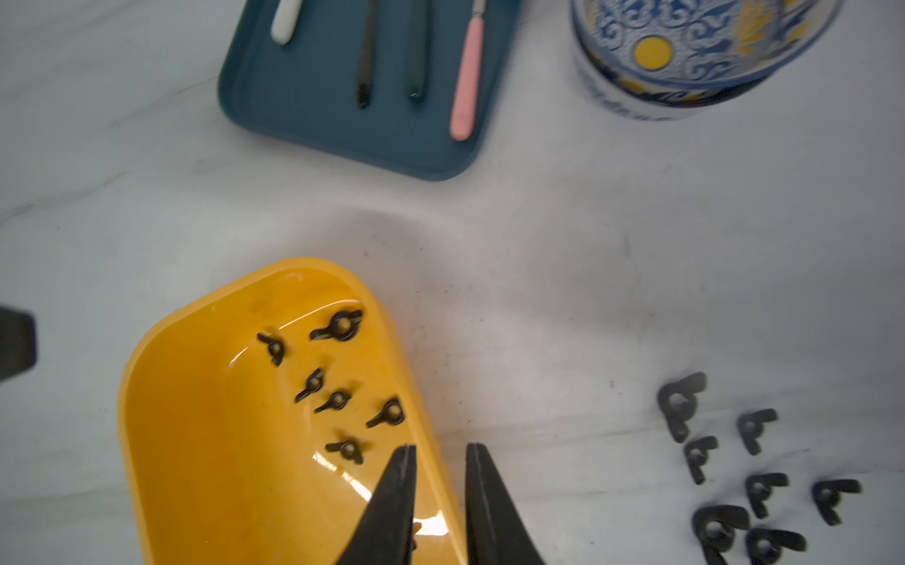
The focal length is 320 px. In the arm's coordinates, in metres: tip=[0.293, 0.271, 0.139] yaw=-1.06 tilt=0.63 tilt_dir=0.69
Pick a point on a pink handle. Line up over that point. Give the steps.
Pink handle: pixel (469, 69)
Spot straight below the gripper: (468, 393)
Offset right in the image ~ 0.002 m
Offset up in the image ~ 0.214 m
Image right, in the arm's axes = (cos(yaw), sin(yaw)) = (cos(-1.06), sin(-1.06)) = (0.489, -0.872)
Image up, in the arm's axes = (-sin(yaw), cos(yaw)) = (0.872, 0.489)
Move = offset right * image right + offset up * image up = 0.002 * (0.489, -0.872) + 0.214 * (0.872, 0.489) = (0.188, 0.103) m
Target = tip + move = (0.293, 0.271) + (0.188, 0.103) = (0.481, 0.374) m
Distance to move = sqrt(0.188**2 + 0.103**2) = 0.214 m
Lined up before the move (within 0.02 m)? 0.214 >= 0.02, so no
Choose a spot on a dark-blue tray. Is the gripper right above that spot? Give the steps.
Dark-blue tray: pixel (287, 87)
Spot straight below the gripper: (468, 393)
Offset right in the image ~ -0.150 m
Offset up in the image ~ 0.226 m
Image right, in the arm's axes = (cos(yaw), sin(yaw)) = (cos(-1.06), sin(-1.06)) = (0.489, -0.872)
Image up, in the arm's axes = (-sin(yaw), cos(yaw)) = (0.872, 0.489)
Move = offset right * image right + offset up * image up = -0.150 * (0.489, -0.872) + 0.226 * (0.872, 0.489) = (0.124, 0.241) m
Target = tip + move = (0.293, 0.271) + (0.124, 0.241) = (0.417, 0.512) m
Distance to move = sqrt(0.124**2 + 0.241**2) = 0.271 m
Lined up (within 0.02 m)? 0.271 >= 0.02, so no
